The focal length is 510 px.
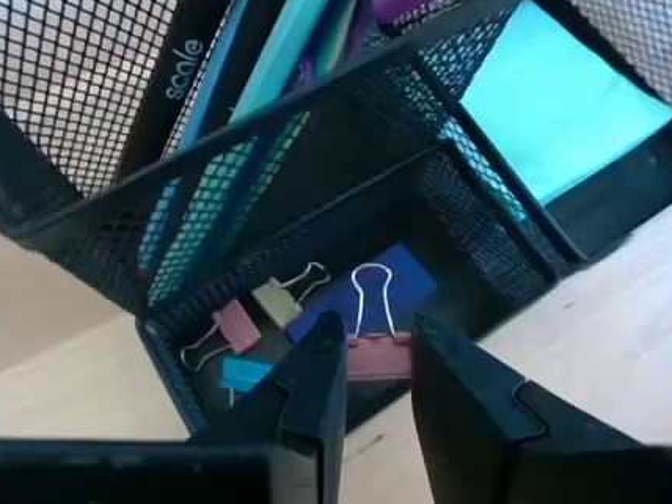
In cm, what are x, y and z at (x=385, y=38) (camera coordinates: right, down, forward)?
(1.0, -4.5, 10.7)

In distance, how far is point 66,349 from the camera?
6.36 inches

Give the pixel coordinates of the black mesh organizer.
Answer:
(278, 134)

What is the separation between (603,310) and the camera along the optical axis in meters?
0.19

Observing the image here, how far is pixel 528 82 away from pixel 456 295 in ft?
0.30

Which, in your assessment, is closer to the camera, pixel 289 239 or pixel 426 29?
pixel 426 29

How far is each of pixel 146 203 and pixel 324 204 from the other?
0.07 metres

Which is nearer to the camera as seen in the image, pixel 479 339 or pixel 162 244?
pixel 162 244

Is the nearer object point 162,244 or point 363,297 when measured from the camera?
point 162,244

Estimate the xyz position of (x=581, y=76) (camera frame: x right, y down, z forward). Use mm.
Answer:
(97, -70, 204)

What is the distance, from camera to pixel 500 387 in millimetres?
72

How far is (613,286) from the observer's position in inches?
7.46

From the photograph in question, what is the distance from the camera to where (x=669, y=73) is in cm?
18.9

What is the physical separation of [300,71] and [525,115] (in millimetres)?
115

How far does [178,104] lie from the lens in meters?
0.12

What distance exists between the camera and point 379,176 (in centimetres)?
16.3

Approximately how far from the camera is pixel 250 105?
0.378 ft

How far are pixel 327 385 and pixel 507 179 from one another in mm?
99
